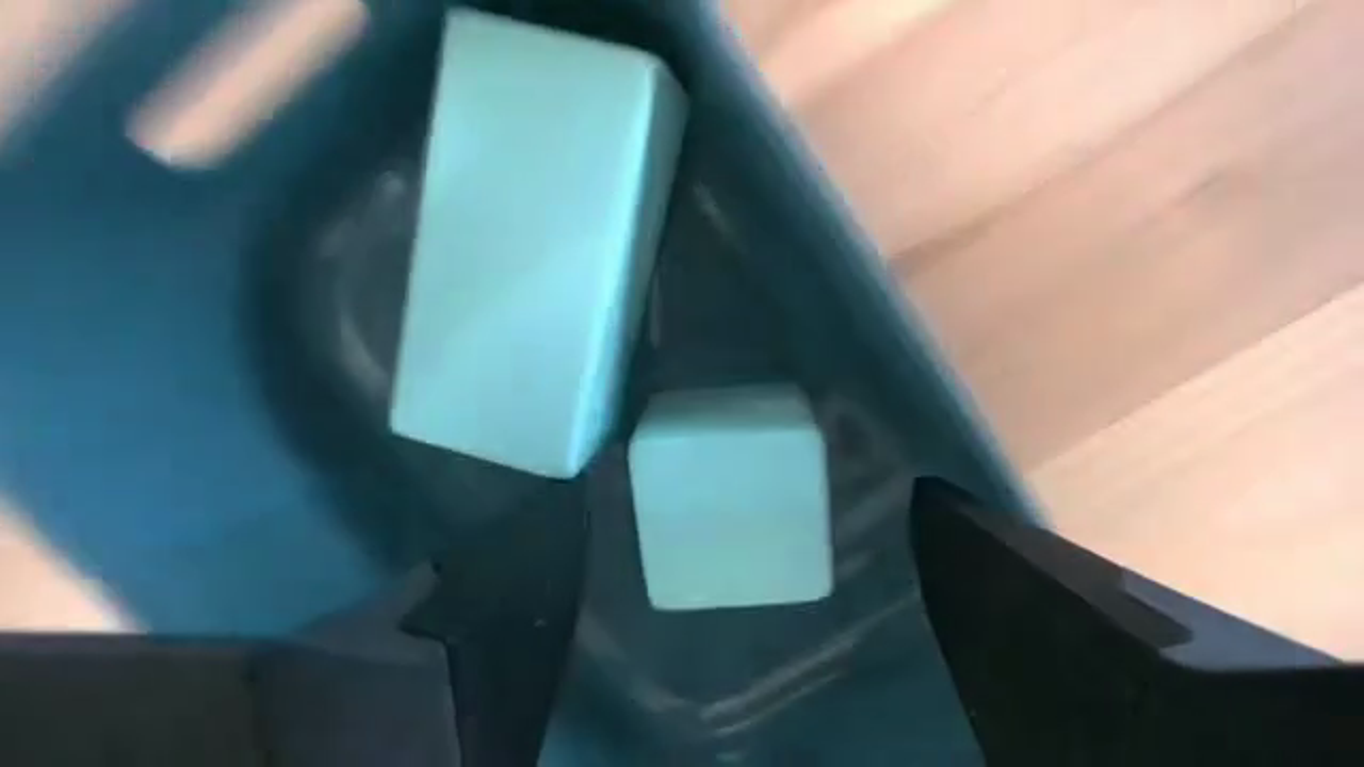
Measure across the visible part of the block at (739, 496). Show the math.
Actual span ≈ 2.9 cm
Opposite edges: (633, 503), (827, 492)
Span in pixels = √((827 - 633)² + (503 - 492)²) = 194 px
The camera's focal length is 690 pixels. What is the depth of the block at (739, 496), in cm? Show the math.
Depth = focal length · actual span / span in pixels = 690 · 2.9 / 194 = 10.3 cm
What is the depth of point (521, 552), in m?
0.077
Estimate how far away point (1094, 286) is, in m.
0.127
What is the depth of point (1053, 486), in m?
0.137
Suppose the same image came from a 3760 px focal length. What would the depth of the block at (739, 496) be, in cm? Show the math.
Depth = focal length · actual span / span in pixels = 3760 · 2.9 / 194 = 56.2 cm
